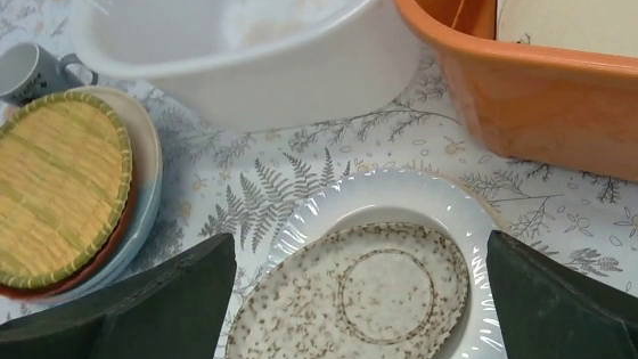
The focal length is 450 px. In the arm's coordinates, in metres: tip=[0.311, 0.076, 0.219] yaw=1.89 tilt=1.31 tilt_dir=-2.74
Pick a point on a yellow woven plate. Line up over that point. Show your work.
Yellow woven plate: pixel (64, 146)
Spot straight below the gripper: (440, 314)
Offset right in the image ≈ -0.332 m
Offset up in the image ≈ 0.159 m
Image right, in the arm's axes = (cos(yaw), sin(yaw)) = (cos(1.89), sin(1.89)) = (-0.314, 0.949)
Image up, in the arm's axes = (-sin(yaw), cos(yaw)) = (-0.949, -0.314)
Move = offset right × image right + offset up × image up = -0.332 × (-0.314, 0.949) + 0.159 × (-0.949, -0.314) = (-0.047, -0.365) m
Goal = tip + move = (0.311, 0.076) + (-0.047, -0.365) = (0.264, -0.289) m
Length of the move = √((-0.047)² + (-0.365)²) = 0.368 m
Lined up before moving (within 0.02 m)? 0.368 ≥ 0.02, so no
